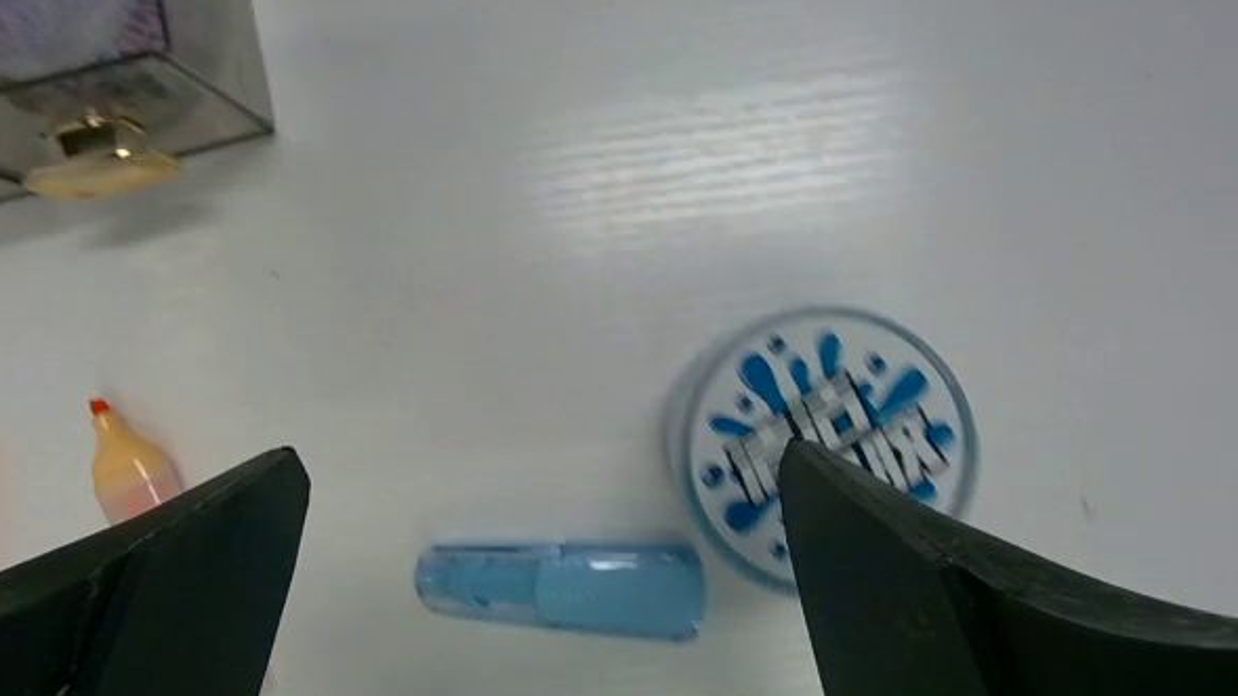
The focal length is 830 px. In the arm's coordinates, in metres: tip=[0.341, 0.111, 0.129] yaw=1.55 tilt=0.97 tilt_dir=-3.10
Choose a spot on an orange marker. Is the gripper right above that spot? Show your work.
Orange marker: pixel (137, 478)
Spot straight below the gripper: (587, 452)
Error right in the image ≈ -0.136 m
Error up in the image ≈ -0.006 m
Image right, in the arm's axes = (cos(yaw), sin(yaw)) = (cos(1.55), sin(1.55)) = (0.021, 1.000)
Image up, in the arm's axes = (-sin(yaw), cos(yaw)) = (-1.000, 0.021)
Move = error right × image right + error up × image up = -0.136 × (0.021, 1.000) + (-0.006) × (-1.000, 0.021) = (0.003, -0.136) m
Goal = tip + move = (0.341, 0.111) + (0.003, -0.136) = (0.344, -0.025) m
Distance to move = √(0.003² + (-0.136)²) = 0.136 m
Lined up (within 0.02 m)? 0.136 ≥ 0.02, so no
